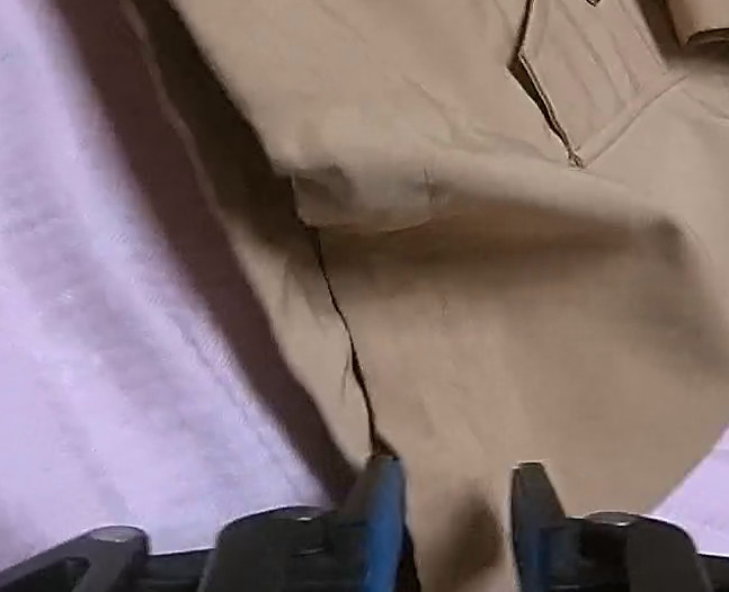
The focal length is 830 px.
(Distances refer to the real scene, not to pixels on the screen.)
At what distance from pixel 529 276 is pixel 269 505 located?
2.72 inches

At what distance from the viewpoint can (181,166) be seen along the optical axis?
0.17 meters

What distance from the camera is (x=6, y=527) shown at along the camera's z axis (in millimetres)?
132

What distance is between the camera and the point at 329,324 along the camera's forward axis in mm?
154

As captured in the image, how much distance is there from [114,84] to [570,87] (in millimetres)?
128

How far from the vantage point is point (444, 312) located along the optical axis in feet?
0.53

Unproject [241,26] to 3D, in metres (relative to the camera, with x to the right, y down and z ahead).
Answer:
(-0.024, -0.051, 0.154)

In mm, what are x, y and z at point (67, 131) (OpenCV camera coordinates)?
(-59, -32, 156)

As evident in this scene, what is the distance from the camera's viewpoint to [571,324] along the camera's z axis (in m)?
0.17

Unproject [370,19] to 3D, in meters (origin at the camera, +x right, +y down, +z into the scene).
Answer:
(0.001, -0.063, 0.187)

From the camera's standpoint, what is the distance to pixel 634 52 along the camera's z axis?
0.25 metres

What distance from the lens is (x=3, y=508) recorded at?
0.13 metres

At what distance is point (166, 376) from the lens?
0.15 m

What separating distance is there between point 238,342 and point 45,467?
44mm

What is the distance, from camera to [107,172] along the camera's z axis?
0.16 m

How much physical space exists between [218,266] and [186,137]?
2.6 cm

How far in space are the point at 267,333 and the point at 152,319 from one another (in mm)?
22

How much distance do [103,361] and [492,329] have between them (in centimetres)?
7.5
